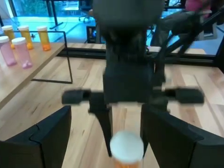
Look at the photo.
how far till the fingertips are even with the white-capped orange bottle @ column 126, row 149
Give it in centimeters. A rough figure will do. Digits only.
7

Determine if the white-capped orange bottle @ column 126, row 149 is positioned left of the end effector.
No

